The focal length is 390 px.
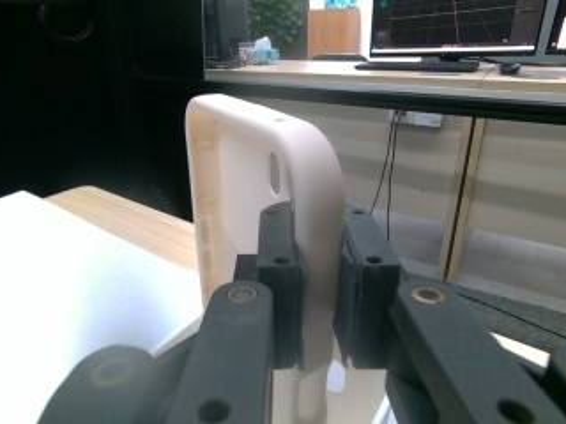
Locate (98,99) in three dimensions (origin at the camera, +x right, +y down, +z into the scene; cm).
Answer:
(-72.8, -44.2, 149.4)

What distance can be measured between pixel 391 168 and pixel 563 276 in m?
0.68

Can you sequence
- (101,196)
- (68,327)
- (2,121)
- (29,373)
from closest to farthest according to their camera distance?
(29,373), (68,327), (101,196), (2,121)

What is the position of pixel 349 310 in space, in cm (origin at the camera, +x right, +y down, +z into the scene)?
(1.4, 2.1, 8.3)

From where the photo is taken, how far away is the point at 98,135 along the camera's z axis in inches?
60.13

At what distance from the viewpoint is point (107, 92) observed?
4.973 feet

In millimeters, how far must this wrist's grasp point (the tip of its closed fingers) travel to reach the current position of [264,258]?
34

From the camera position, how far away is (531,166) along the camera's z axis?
1.16m

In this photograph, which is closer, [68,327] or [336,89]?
[68,327]

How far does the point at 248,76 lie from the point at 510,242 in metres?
1.12

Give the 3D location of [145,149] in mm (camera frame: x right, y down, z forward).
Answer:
(-557, -255, 1548)

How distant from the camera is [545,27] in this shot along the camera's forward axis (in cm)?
125.3

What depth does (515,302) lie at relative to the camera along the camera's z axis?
1402mm

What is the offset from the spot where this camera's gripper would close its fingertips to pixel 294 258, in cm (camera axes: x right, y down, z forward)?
(-0.5, 0.4, -3.1)

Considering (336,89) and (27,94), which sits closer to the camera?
(336,89)

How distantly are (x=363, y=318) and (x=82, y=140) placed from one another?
164.3 centimetres

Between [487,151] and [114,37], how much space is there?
132.2 cm

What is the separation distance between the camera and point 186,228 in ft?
1.68

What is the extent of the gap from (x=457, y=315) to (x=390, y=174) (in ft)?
4.52

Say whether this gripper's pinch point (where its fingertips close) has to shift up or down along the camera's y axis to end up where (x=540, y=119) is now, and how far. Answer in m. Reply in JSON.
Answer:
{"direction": "up", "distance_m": 0.197}

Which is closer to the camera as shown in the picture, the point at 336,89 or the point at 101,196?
the point at 101,196

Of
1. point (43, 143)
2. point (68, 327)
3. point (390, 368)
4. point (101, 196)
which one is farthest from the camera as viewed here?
point (43, 143)

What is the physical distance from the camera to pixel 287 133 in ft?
0.30

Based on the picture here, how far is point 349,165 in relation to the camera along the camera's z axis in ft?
4.80

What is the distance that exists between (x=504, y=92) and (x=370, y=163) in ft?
1.84

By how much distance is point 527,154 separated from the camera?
115.1 centimetres

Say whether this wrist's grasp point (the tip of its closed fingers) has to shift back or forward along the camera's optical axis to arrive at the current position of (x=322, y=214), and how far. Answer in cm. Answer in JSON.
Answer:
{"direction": "back", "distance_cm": 2.5}
